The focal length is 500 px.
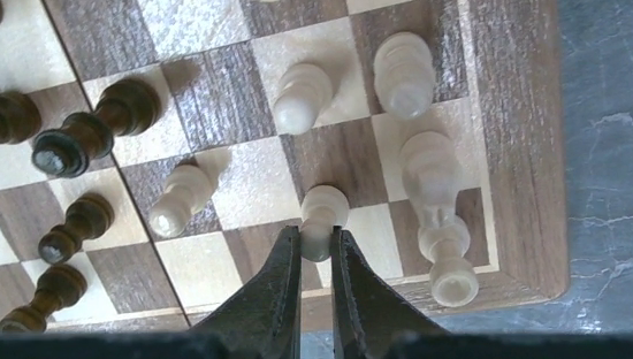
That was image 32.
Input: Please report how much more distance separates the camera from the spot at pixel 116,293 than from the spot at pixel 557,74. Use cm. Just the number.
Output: 5.5
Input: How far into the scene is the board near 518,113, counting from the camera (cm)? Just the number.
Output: 14.7
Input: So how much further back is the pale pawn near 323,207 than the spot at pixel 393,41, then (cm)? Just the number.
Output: 2.2
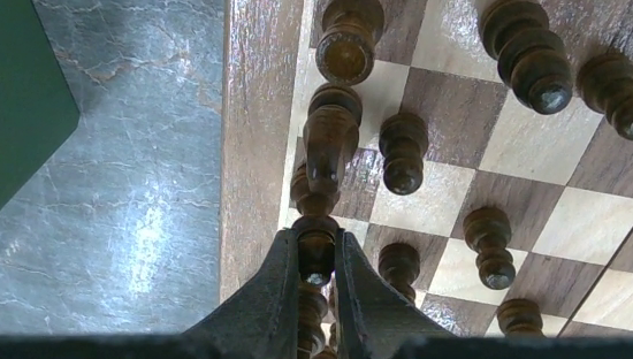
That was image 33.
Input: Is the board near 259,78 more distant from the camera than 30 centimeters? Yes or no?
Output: no
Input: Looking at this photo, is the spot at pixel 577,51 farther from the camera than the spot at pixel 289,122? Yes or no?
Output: no
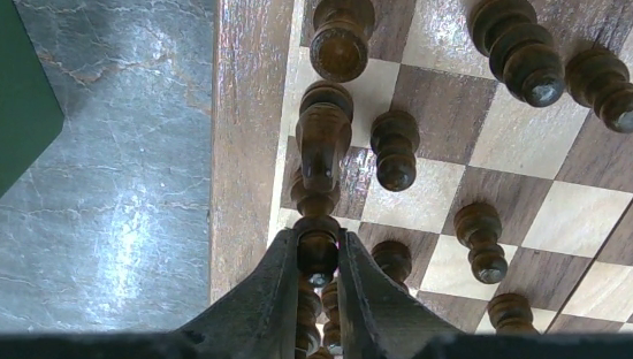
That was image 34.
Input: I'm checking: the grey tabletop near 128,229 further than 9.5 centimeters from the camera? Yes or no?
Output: yes
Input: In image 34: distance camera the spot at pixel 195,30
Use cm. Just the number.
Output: 17.0
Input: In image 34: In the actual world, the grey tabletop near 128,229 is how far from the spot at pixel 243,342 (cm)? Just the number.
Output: 17.3
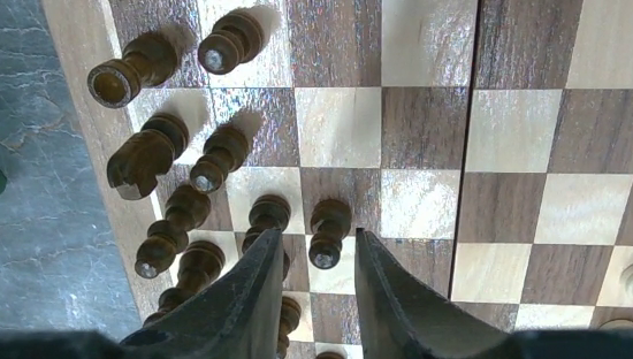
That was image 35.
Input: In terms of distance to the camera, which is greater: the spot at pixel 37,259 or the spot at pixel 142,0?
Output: spot at pixel 37,259
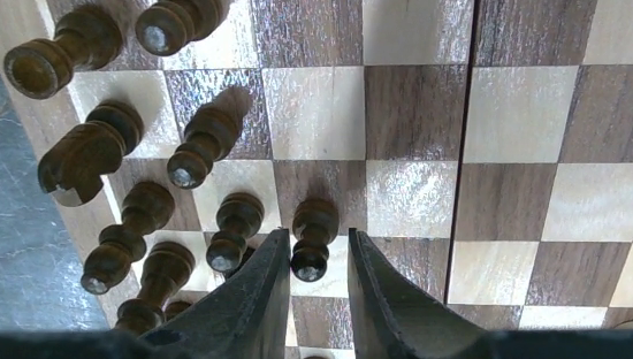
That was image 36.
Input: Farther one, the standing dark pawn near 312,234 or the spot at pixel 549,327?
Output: spot at pixel 549,327
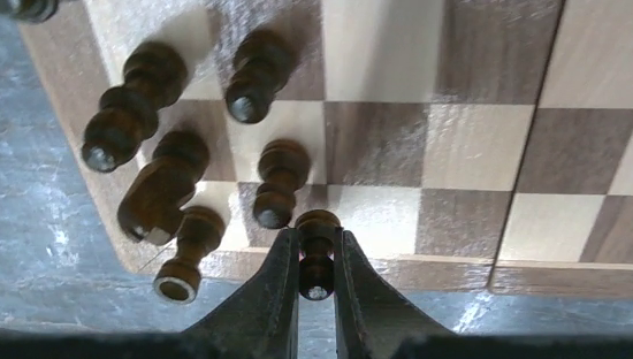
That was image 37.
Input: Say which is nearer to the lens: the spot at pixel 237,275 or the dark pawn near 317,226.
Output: dark pawn near 317,226
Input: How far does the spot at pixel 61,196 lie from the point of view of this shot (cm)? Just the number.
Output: 21.3
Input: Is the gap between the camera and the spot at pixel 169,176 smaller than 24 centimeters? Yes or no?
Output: yes
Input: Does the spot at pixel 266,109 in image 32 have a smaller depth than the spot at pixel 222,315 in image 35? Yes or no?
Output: no
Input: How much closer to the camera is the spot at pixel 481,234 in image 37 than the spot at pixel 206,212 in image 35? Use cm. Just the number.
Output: 2.9
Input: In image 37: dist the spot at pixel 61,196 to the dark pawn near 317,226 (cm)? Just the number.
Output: 12.8
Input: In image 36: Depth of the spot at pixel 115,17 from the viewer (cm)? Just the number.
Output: 14.0
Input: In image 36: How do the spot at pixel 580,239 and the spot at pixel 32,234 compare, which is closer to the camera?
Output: spot at pixel 580,239
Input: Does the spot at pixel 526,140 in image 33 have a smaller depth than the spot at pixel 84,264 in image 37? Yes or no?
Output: yes
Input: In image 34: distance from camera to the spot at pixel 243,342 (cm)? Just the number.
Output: 7.1
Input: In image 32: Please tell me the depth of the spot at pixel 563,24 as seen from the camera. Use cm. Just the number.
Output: 15.8
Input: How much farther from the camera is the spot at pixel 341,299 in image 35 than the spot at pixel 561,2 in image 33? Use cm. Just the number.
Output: 8.5
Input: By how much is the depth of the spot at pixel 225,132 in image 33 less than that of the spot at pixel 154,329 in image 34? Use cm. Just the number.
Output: 10.1
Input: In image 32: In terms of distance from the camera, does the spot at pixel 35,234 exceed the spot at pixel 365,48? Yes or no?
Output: yes
